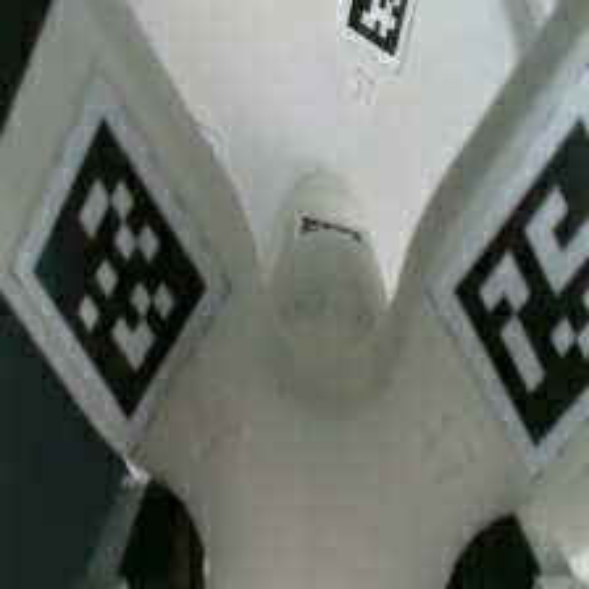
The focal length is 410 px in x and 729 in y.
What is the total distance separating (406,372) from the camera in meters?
0.06

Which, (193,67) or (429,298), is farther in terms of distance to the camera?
(193,67)

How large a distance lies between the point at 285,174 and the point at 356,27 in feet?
0.14

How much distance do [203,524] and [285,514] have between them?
1.5 cm

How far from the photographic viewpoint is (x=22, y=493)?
21.0 cm

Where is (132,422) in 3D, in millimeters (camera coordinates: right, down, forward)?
(-26, 12, 66)

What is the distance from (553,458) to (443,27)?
121 millimetres

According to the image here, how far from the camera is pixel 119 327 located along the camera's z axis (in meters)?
0.06

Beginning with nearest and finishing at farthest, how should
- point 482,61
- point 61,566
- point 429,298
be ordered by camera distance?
point 429,298 → point 482,61 → point 61,566

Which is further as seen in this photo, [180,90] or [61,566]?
[61,566]

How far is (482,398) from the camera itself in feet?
0.20

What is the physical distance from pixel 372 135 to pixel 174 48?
8.1 cm

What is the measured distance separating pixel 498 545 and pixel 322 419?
0.102 ft

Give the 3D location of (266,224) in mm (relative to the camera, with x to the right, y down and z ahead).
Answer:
(-14, -16, 177)

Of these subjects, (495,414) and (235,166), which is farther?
(235,166)

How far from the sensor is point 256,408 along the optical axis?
67mm

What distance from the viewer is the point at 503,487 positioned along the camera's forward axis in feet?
0.22

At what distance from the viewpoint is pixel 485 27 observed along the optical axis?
0.522ft

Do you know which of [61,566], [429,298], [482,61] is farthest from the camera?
[61,566]

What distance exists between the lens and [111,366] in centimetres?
6.4

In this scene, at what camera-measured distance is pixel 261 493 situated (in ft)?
0.23

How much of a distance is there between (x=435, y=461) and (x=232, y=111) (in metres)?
0.13

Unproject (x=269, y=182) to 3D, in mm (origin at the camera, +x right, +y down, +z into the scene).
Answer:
(-12, -25, 174)
